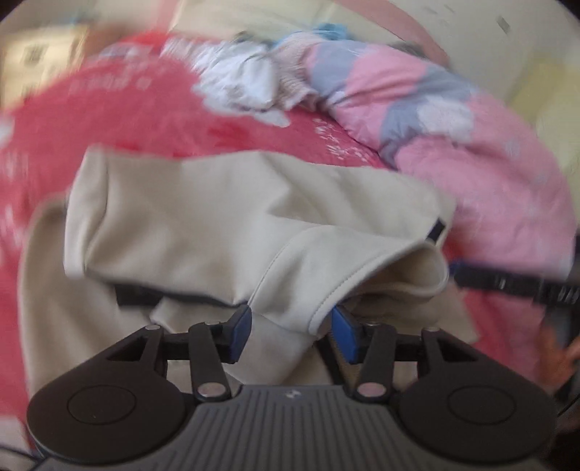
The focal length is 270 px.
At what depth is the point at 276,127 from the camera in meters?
0.499

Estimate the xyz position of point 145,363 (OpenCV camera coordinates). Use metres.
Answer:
(-0.044, 0.034, 0.068)

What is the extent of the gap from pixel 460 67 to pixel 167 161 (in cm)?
175.4

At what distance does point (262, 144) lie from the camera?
43.3 cm

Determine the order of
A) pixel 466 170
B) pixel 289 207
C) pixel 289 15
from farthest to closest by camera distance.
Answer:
1. pixel 289 15
2. pixel 466 170
3. pixel 289 207

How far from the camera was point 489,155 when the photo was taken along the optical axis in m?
0.419

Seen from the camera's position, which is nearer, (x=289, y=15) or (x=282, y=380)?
(x=282, y=380)

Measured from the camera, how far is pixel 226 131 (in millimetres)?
419

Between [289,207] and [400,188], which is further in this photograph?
[400,188]

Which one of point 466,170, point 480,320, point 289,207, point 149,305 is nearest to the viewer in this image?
point 149,305

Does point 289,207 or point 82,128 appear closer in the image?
point 289,207

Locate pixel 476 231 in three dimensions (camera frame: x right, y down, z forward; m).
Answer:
(0.317, -0.030, 0.393)

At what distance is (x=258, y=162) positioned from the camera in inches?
10.92

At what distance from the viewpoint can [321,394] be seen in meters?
0.059

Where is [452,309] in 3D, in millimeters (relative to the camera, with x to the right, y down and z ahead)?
(213, 81, 312)

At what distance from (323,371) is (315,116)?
2.023ft

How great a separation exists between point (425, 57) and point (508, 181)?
1.099 meters

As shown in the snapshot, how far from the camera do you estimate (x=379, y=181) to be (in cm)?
34.0

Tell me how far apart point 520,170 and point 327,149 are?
0.420 m

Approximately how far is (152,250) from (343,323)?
5.87 inches

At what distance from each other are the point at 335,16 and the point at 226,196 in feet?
4.031

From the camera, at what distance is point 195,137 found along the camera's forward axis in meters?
0.374

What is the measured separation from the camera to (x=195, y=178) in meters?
0.259
